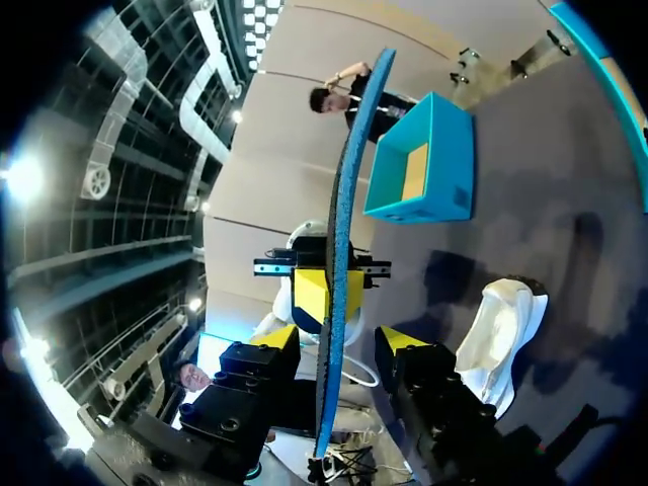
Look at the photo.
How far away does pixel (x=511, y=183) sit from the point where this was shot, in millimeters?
It's 302 millimeters away.
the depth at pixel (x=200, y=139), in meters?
3.890 meters.
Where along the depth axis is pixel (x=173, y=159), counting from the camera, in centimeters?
That's 362.9 centimeters.
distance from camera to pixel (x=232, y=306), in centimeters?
About 187.1 centimeters.
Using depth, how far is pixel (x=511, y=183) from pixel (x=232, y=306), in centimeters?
About 220.7 centimeters, straight-line.
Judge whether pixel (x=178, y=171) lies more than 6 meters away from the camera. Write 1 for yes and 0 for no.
0
